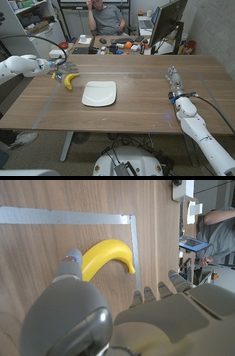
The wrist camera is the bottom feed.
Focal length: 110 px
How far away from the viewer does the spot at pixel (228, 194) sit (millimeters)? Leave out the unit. 1422
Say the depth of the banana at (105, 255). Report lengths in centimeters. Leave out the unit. 19.5
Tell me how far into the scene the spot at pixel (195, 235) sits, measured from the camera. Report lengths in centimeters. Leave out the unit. 103.6
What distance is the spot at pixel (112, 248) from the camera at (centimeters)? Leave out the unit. 20.6
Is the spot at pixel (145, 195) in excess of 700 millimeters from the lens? no
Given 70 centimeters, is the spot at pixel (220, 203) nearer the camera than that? no
